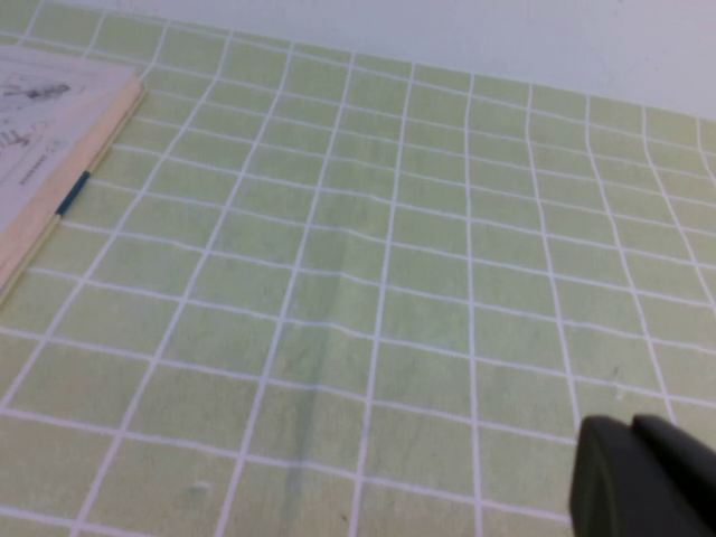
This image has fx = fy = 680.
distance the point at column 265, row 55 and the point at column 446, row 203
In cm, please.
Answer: About 19.9 cm.
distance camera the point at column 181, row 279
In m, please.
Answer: About 0.337 m.
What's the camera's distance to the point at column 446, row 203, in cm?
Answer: About 42.9 cm.
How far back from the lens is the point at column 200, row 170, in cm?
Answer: About 40.7 cm.
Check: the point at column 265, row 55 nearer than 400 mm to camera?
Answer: No.
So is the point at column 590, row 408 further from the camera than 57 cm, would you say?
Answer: No.
